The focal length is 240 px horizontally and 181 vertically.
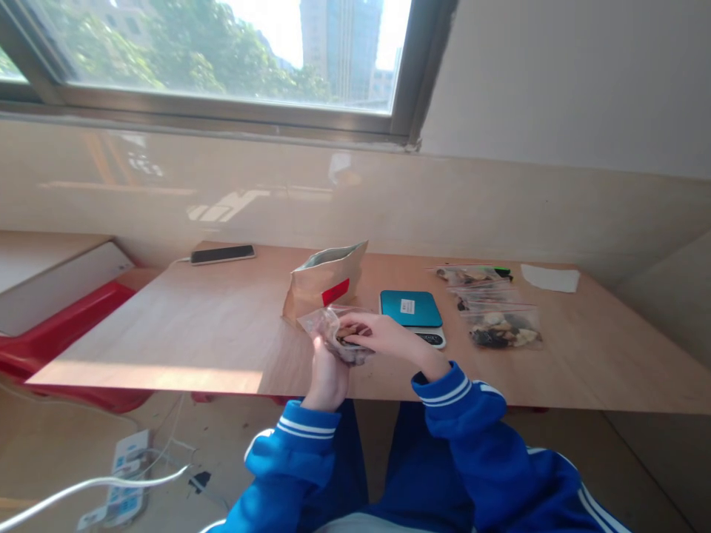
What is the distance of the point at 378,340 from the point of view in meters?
0.317

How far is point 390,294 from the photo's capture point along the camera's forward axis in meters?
0.572

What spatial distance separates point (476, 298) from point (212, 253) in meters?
0.722

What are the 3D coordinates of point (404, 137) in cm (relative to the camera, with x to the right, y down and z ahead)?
(10.7, -37.1, 51.4)

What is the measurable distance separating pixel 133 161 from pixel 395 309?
188.5cm

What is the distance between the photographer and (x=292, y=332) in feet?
1.615

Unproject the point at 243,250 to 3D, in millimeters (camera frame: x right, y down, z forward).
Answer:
(-336, -64, 729)

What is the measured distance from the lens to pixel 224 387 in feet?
1.293

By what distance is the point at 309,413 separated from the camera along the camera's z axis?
11.00 inches

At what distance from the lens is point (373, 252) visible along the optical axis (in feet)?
2.574

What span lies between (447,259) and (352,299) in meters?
0.375

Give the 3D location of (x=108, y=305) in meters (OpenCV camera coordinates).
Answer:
(-0.707, 0.153, 0.708)

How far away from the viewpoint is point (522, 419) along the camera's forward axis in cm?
84.0

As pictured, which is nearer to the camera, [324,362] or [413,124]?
[324,362]

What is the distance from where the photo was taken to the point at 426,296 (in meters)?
0.565

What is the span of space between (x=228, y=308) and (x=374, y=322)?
37.8 cm

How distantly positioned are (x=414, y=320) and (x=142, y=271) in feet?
3.127

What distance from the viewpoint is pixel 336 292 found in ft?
1.536

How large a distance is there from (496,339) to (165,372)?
0.612 m
